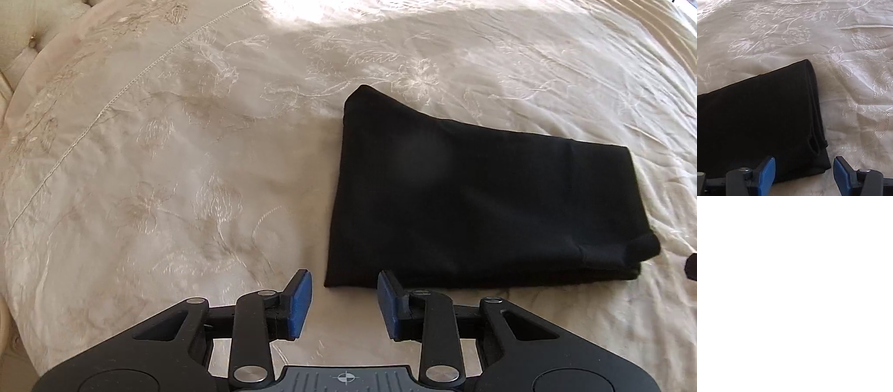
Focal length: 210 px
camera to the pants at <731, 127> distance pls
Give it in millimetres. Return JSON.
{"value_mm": 243}
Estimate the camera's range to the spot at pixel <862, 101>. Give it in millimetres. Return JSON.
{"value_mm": 262}
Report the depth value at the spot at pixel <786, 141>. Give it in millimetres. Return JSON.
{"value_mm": 220}
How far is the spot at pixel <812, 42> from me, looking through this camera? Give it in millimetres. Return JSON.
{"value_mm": 340}
